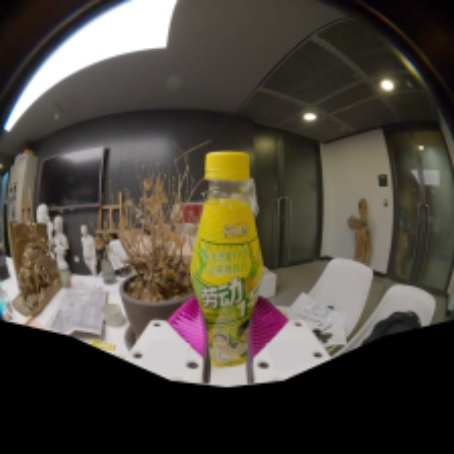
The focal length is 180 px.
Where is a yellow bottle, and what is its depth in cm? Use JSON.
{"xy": [228, 264], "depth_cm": 9.6}
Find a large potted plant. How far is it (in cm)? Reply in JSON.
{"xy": [157, 242], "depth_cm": 42.3}
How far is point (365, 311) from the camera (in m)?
1.483
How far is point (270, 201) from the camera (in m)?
3.039
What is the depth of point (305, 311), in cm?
97.4
